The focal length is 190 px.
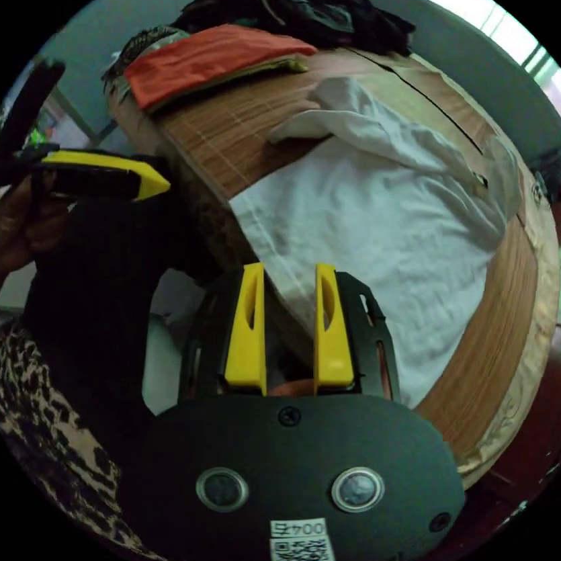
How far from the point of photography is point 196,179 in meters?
0.32

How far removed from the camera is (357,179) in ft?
0.98

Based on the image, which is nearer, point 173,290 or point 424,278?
point 424,278

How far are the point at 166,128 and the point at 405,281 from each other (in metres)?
0.63

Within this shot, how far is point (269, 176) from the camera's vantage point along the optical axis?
0.29m

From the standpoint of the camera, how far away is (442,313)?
28.9 centimetres

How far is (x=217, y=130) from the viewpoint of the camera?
0.32 m

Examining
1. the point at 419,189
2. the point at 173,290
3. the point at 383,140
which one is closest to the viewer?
the point at 383,140

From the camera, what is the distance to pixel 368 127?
247 mm

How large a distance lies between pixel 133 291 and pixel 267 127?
0.42 meters

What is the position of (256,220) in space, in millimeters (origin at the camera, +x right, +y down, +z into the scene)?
(-39, -93, 283)

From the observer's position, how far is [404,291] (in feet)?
0.95

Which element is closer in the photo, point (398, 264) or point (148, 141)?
point (398, 264)

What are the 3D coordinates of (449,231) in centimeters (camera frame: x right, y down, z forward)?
(38.6, -11.1, 31.3)

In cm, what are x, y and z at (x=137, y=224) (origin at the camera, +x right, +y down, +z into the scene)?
(-27.5, -10.4, 29.0)

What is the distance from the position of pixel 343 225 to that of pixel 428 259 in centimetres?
20.1

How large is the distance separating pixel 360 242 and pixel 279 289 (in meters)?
0.16

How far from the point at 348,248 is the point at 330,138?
23.1cm

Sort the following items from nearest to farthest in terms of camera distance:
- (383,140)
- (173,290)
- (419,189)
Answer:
(383,140)
(419,189)
(173,290)

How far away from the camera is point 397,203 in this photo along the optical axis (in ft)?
1.02

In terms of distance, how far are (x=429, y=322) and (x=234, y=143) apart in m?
0.52

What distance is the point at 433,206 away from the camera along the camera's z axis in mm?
319
